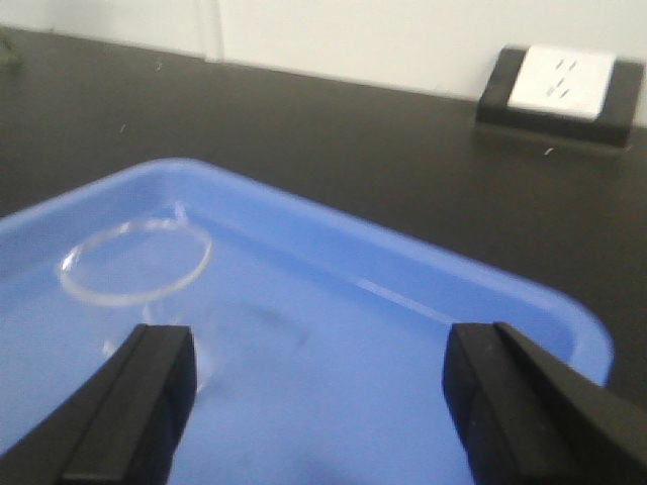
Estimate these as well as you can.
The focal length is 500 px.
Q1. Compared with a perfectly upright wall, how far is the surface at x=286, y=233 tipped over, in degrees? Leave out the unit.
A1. 11

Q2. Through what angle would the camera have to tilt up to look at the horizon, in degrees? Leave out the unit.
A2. 34

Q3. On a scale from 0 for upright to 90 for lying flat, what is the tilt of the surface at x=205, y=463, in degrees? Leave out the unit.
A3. 88

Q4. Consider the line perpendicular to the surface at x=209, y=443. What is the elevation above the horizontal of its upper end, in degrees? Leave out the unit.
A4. 90

